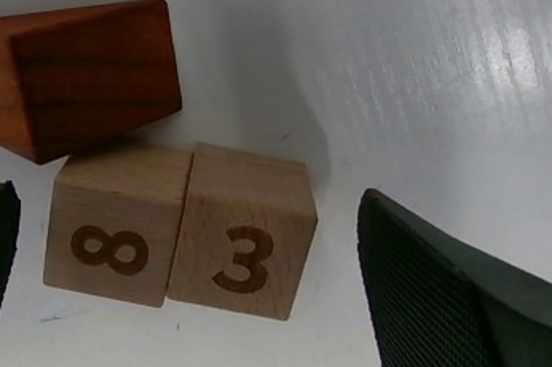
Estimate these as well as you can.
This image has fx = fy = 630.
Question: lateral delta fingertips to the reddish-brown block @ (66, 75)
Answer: 26mm left

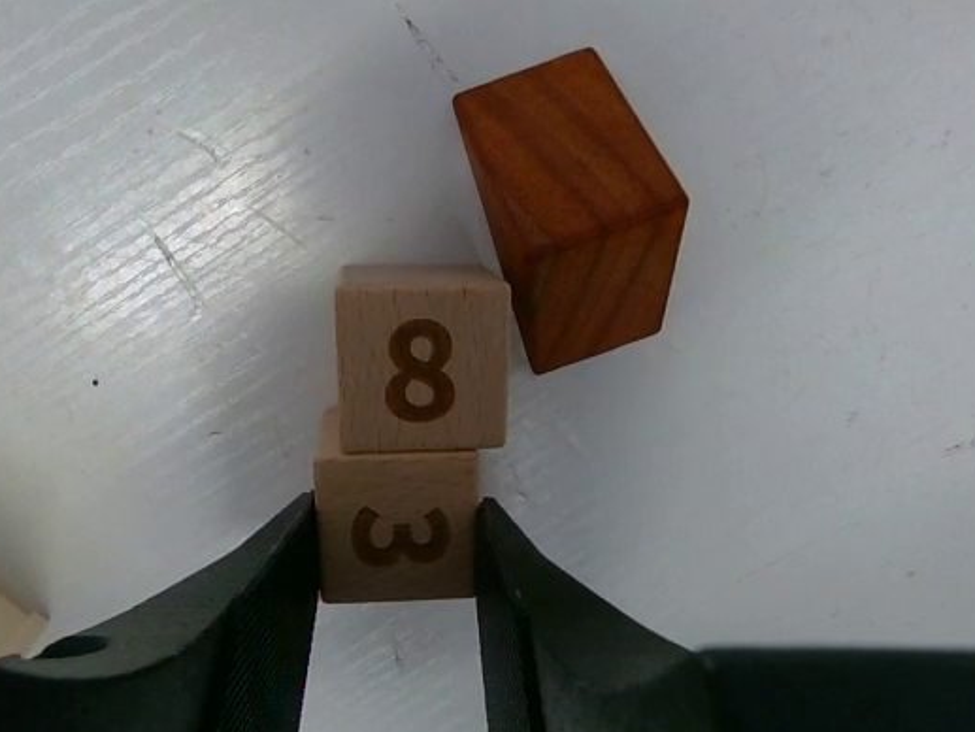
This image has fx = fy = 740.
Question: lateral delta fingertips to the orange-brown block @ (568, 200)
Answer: 30mm right

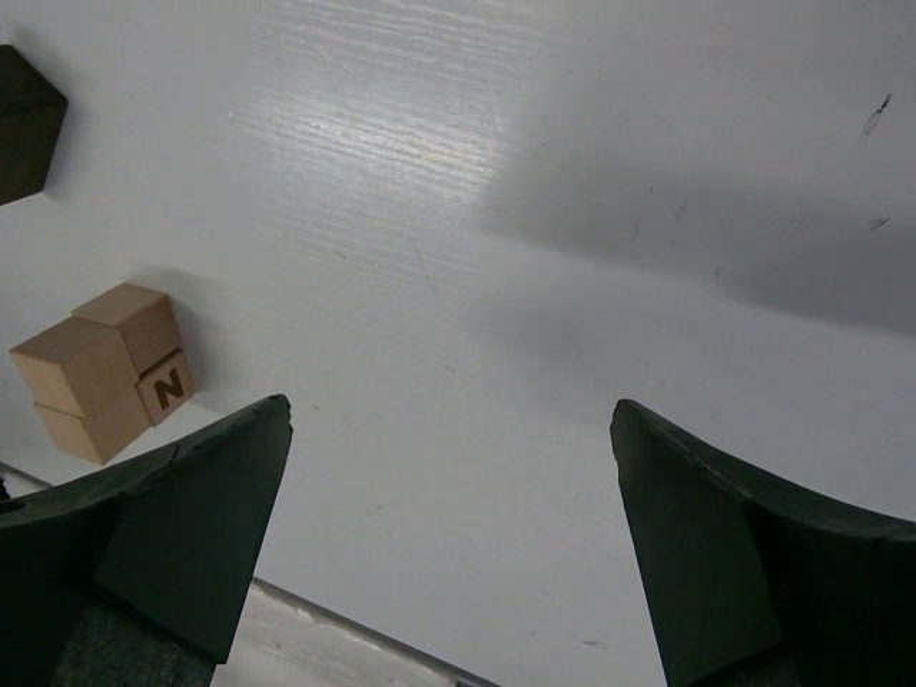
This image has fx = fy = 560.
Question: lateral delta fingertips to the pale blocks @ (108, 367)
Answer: 155mm left

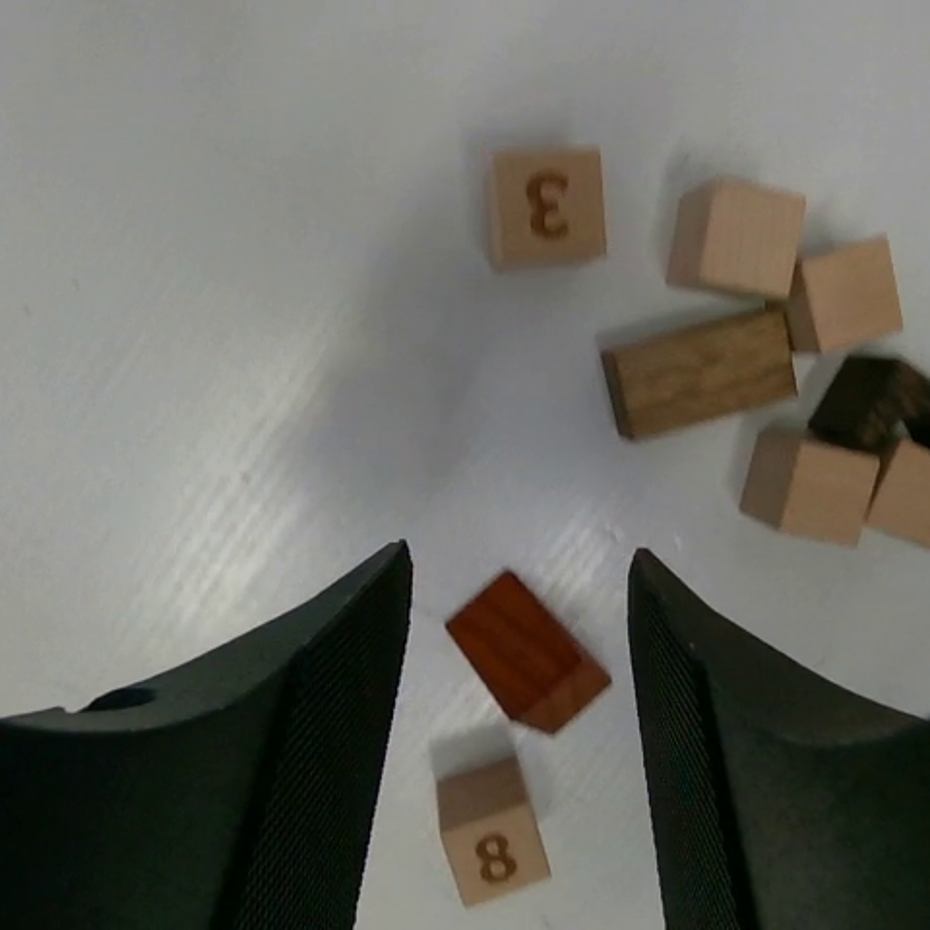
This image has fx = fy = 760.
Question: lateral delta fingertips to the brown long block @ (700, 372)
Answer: 54mm right

